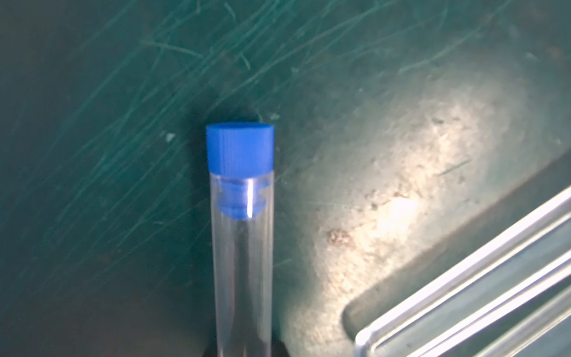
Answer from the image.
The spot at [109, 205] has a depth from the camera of 3 inches.
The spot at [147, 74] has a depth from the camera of 3 inches.
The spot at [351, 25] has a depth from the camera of 3 inches.
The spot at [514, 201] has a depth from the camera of 4 inches.
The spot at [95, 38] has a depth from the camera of 3 inches.
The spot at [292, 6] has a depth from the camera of 3 inches.
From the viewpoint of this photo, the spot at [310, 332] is 4 inches away.
